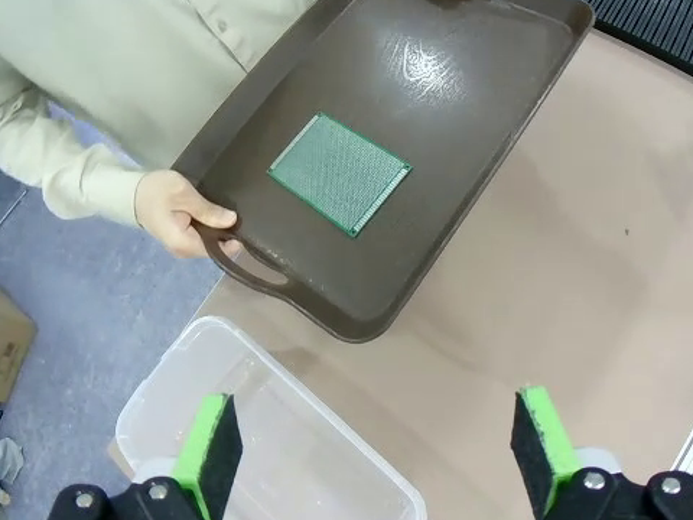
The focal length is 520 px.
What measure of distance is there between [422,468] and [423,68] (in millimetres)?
437

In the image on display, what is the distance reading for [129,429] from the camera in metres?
0.551

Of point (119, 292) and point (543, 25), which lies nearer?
point (543, 25)

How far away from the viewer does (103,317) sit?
171.9 centimetres

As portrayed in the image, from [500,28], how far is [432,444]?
467 millimetres

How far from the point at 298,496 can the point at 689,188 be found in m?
0.608

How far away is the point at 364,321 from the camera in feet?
1.542

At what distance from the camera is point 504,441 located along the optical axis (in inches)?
20.82

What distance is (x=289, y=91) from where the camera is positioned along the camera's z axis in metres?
0.577

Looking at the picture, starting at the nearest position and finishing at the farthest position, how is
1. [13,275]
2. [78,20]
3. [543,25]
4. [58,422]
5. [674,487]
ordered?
[674,487] → [78,20] → [543,25] → [58,422] → [13,275]

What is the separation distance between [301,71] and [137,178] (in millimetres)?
224

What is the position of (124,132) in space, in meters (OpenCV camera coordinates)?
(-0.280, -0.158, 0.603)

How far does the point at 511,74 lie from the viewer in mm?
497

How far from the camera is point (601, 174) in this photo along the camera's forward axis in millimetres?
589

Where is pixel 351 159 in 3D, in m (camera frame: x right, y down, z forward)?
(0.005, -0.101, 0.522)

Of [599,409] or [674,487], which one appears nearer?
[674,487]

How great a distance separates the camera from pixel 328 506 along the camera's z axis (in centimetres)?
55.5

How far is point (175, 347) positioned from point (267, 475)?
0.618ft

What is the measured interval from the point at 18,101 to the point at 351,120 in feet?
1.326

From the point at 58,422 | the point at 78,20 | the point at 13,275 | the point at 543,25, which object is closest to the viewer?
the point at 78,20

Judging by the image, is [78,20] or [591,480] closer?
[591,480]

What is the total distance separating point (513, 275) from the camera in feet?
1.912

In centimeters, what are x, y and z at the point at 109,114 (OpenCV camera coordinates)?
(-28.9, -17.2, 57.0)
